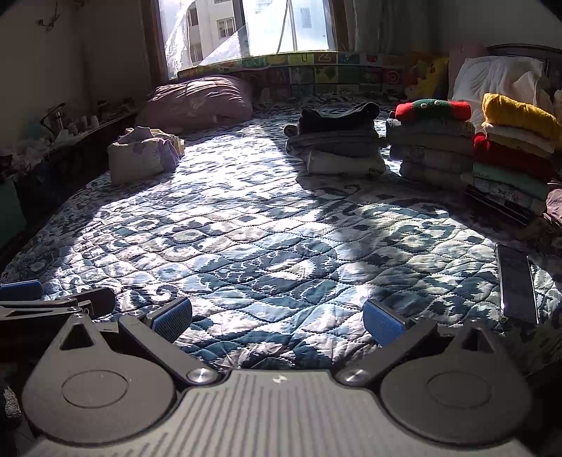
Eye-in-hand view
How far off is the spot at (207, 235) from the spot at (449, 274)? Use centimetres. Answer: around 41.3 centimetres
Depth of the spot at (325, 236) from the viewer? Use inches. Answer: around 17.1 inches
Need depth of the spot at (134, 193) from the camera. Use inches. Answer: around 27.7 inches
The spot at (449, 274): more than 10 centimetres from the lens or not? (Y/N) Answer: Y
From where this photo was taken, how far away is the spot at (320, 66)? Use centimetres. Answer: around 155.9 centimetres
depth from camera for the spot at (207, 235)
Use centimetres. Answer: around 47.1 centimetres
